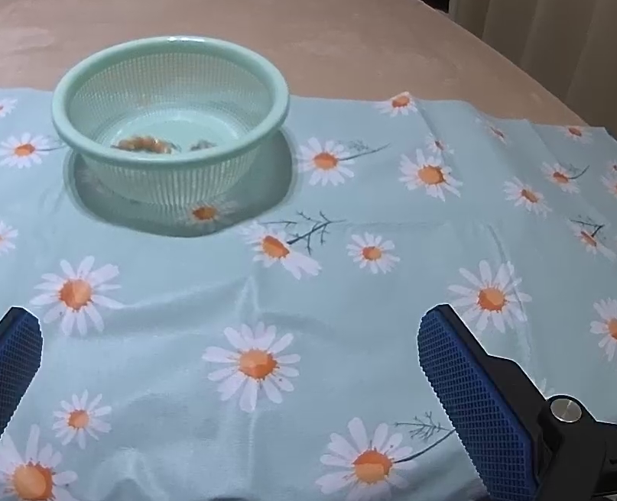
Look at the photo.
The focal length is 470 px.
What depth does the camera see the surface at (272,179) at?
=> Roughly 0.428 meters
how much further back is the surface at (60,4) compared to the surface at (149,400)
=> Roughly 0.485 meters
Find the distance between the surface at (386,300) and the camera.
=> Roughly 0.341 meters
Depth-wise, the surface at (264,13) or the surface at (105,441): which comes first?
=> The surface at (105,441)
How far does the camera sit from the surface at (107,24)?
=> Roughly 0.671 meters
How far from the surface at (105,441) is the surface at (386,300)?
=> Roughly 0.212 meters
